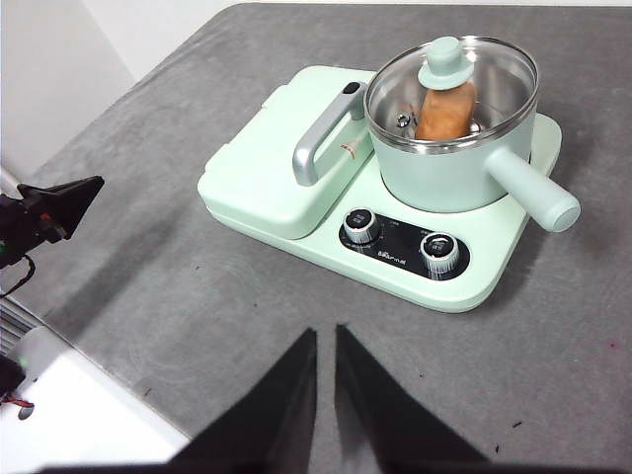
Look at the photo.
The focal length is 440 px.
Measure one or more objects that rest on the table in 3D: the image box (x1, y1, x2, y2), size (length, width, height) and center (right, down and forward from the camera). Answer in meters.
- light green electric cooker: [198, 37, 580, 312]; [0.383, 0.247, 0.153]; [0.070, -0.080, 0.476] m

